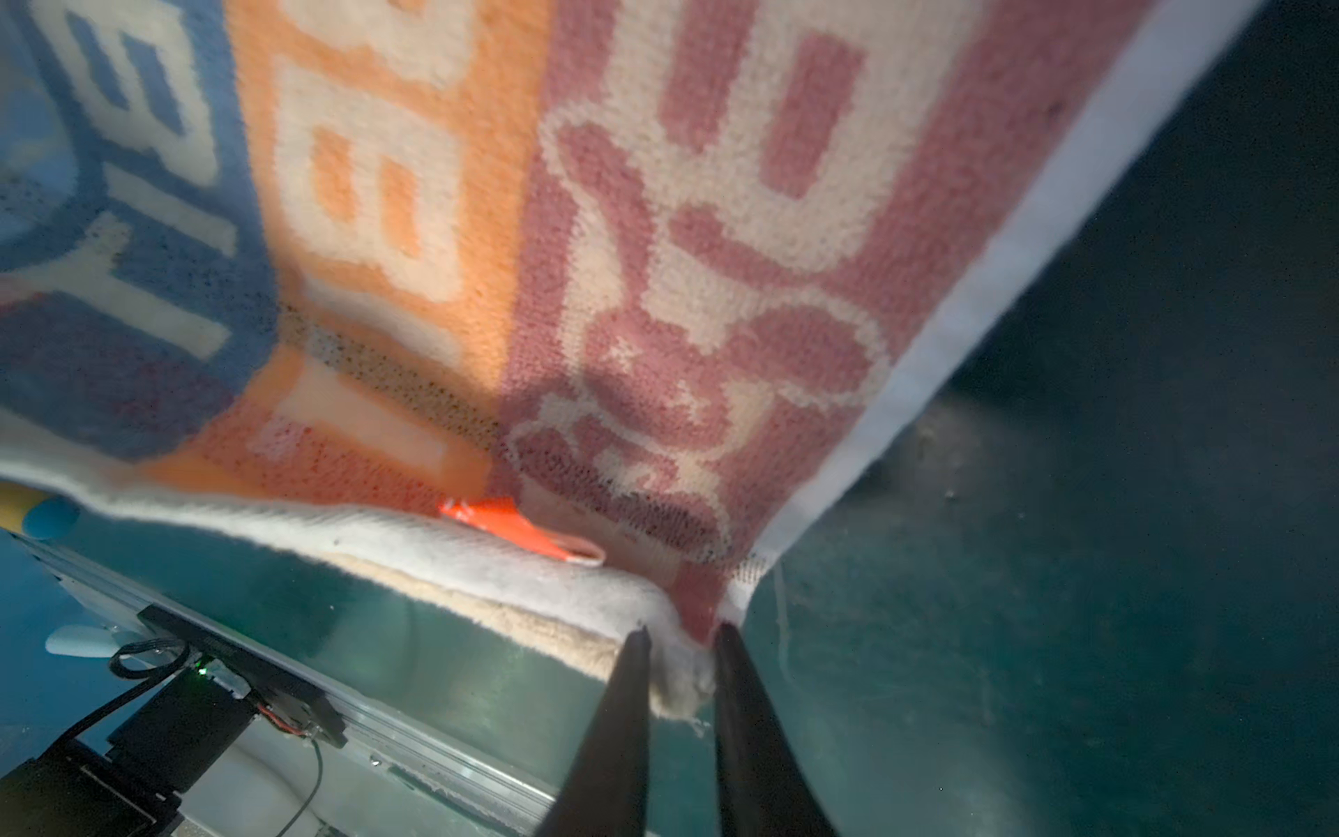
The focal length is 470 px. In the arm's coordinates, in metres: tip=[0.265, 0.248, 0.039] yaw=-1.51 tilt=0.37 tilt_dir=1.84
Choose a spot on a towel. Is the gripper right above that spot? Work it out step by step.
Towel: at (593, 263)
Going straight down, the gripper lands at: (680, 624)
Error right in the image ≈ -0.020 m
Error up in the image ≈ 0.069 m
Image right, in the arm's axes = (cos(yaw), sin(yaw)) = (cos(-1.51), sin(-1.51)) = (0.061, -0.998)
Image up, in the arm's axes = (-sin(yaw), cos(yaw)) = (0.998, 0.061)
Move = error right · image right + error up · image up = -0.020 · (0.061, -0.998) + 0.069 · (0.998, 0.061) = (0.068, 0.024) m
Goal = tip + move = (0.265, 0.248) + (0.068, 0.024) = (0.333, 0.272) m
Distance to move = √(0.068² + 0.024²) = 0.072 m
Lined up (within 0.02 m)? 0.072 ≥ 0.02, so no
